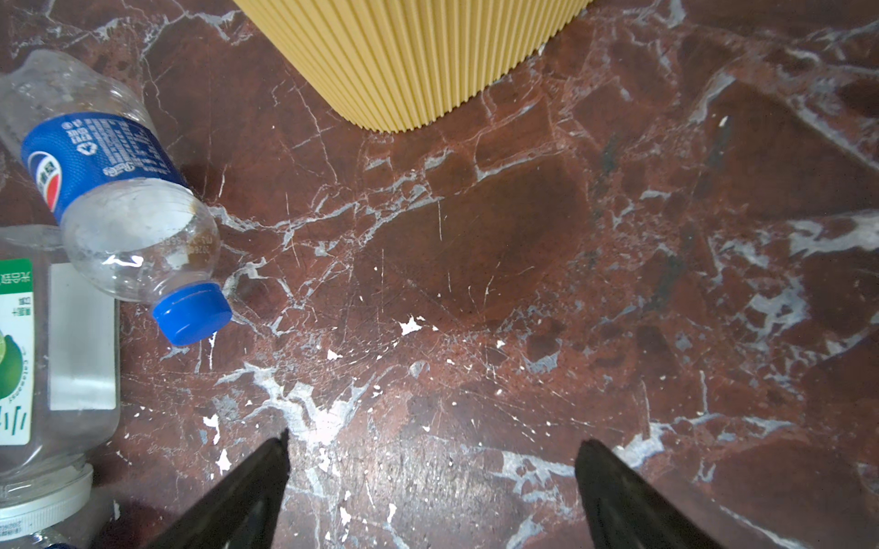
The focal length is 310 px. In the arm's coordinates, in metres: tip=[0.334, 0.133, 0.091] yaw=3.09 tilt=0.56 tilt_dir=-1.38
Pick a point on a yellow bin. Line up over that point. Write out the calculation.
Yellow bin: at (395, 60)
Spot straight below the gripper: (446, 382)
Error right in the image ≈ -0.014 m
Error up in the image ≈ 0.134 m
Image right, in the arm's axes = (cos(yaw), sin(yaw)) = (cos(3.09), sin(3.09)) = (-0.999, 0.052)
Image up, in the arm's axes = (-sin(yaw), cos(yaw)) = (-0.052, -0.999)
Move = error right · image right + error up · image up = -0.014 · (-0.999, 0.052) + 0.134 · (-0.052, -0.999) = (0.007, -0.135) m
Target = tip + move = (0.334, 0.133) + (0.007, -0.135) = (0.341, -0.002) m
Distance to move = √(0.007² + (-0.135)²) = 0.135 m
Lined up before the move (within 0.02 m)? 0.135 ≥ 0.02, so no
